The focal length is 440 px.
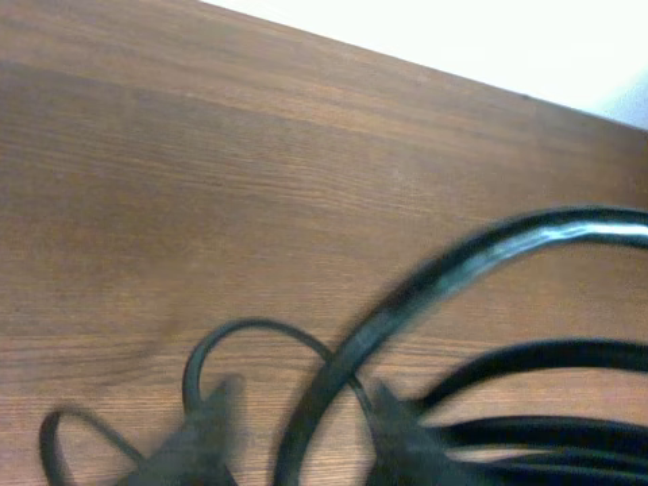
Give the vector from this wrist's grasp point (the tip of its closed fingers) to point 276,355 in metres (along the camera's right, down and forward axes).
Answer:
(-0.036, 0.059, 0.267)

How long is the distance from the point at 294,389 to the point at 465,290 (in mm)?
221

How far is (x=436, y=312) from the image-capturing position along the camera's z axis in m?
0.447

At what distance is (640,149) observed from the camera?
2.511 feet

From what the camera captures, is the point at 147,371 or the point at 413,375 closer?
the point at 147,371

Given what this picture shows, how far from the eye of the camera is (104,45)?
1.386 feet

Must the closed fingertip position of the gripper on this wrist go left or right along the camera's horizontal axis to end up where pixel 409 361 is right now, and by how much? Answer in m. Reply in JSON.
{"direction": "right", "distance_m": 0.083}

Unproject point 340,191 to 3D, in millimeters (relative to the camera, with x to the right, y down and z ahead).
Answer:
(17, -55, 462)

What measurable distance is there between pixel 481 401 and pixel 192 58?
0.454 metres

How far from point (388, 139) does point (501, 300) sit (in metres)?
0.224

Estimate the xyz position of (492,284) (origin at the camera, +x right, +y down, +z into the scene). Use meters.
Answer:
(0.187, 0.046, 0.492)

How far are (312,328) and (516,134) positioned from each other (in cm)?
44.4

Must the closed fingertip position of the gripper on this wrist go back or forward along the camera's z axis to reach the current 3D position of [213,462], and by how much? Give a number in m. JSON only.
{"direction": "back", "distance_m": 0.030}

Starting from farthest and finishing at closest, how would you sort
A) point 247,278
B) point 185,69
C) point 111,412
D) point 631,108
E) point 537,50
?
point 631,108 > point 537,50 > point 185,69 > point 247,278 > point 111,412

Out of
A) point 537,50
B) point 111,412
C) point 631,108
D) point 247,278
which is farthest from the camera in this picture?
point 631,108

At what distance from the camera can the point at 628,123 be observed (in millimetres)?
781

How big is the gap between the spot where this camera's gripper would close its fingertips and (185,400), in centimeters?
25.9

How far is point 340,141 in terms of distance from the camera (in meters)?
0.492

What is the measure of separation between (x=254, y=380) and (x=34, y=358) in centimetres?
15.6

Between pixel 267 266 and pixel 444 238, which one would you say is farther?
pixel 444 238

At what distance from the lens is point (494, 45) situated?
1.965 feet

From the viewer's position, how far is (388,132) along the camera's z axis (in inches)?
20.81

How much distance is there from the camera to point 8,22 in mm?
392

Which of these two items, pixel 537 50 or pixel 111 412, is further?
pixel 537 50

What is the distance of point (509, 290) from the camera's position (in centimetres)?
49.8

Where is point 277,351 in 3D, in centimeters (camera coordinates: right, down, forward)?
(-3.9, 9.0, 36.4)

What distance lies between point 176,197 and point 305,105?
193 mm
